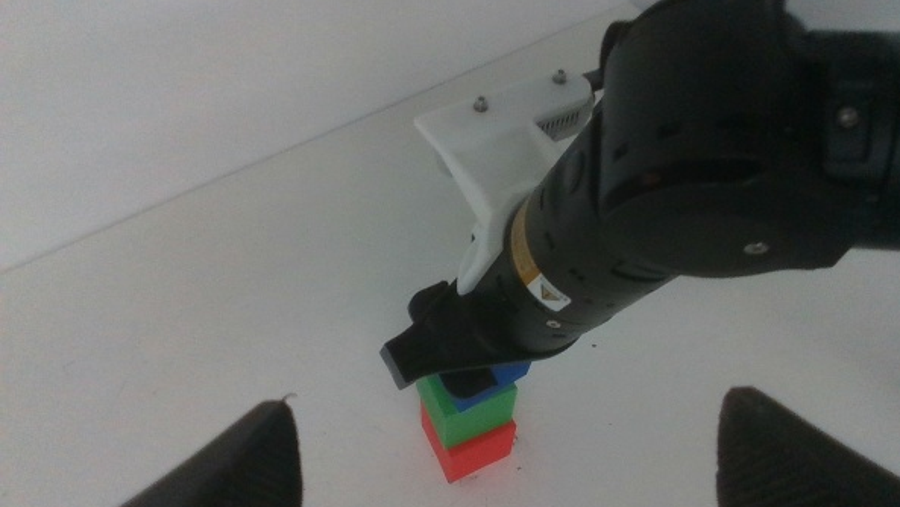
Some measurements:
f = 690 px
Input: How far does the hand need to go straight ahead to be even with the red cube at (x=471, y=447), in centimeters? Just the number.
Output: 27.7
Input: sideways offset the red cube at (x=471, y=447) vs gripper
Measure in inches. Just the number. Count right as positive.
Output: -0.5
